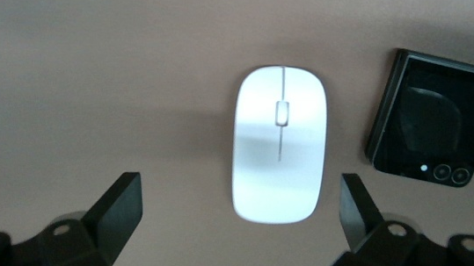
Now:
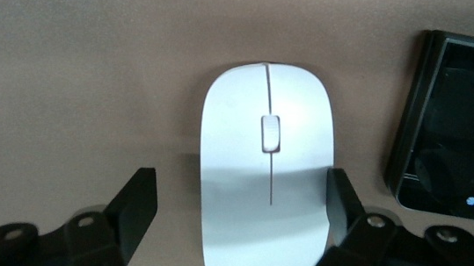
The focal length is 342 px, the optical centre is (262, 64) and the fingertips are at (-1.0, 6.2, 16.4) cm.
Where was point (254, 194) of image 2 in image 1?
[268, 152]
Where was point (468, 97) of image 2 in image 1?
[423, 96]
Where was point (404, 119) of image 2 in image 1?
[380, 110]
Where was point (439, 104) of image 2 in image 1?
[403, 100]
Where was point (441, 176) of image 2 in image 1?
[403, 149]
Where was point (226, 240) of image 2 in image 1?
[248, 181]
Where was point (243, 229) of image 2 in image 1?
[262, 176]
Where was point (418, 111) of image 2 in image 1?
[388, 104]
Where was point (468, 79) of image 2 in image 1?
[423, 85]
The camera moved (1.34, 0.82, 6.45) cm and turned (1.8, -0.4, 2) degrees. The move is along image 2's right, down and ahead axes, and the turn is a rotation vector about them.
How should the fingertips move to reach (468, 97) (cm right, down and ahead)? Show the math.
Same point in image 1: (423, 96)
Lens distortion: small
Without the rotation = (423, 96) rotated by (-1.8, 0.4, -2) degrees = (428, 101)
Disparity in x = 428 − 468 = -40 px
Pixels from centre = 428 − 262 = 166 px
Depth = (focal length × move right − pixels from centre × move ahead) / disparity = (342 × 1.34 − 166 × 6.45) / (-40) = (458.28 − 1070.7) / (-40) = -612.42 / (-40) = 15.3 cm
Right of the camera = (x − centre x) × depth / focal length = (468 − 262) × 15.3 / 342 = 9.2 cm
Down from the camera = (y − centre y) × depth / focal length = (97 − 64) × 15.3 / 342 = 1.5 cm
Offset = (right, down, depth) − fingertips = (9.2, 1.5, 15.3) − (-1.0, 6.2, 16.4) = (10.2, -4.7, -1.1) cm
If I closed now, would that point be between the fingertips? no
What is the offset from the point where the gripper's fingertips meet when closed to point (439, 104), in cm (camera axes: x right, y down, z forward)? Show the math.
Same point in image 1: (403, 100)
Lens distortion: small
Without the rotation = (403, 100) rotated by (-1.8, 0.4, -2) degrees = (408, 106)
Disparity in x = 408 − 439 = -31 px
Pixels from centre = 408 − 262 = 146 px
Depth = (focal length × move right − pixels from centre × move ahead) / disparity = (342 × 1.34 − 146 × 6.45) / (-31) = (458.28 − 941.7) / (-31) = -483.42 / (-31) = 15.6 cm
Right of the camera = (x − centre x) × depth / focal length = (439 − 262) × 15.6 / 342 = 8.1 cm
Down from the camera = (y − centre y) × depth / focal length = (104 − 64) × 15.6 / 342 = 1.8 cm
Offset = (right, down, depth) − fingertips = (8.1, 1.8, 15.6) − (-1.0, 6.2, 16.4) = (9.1, -4.4, -0.8) cm
If I closed now, would that point be between the fingertips? no
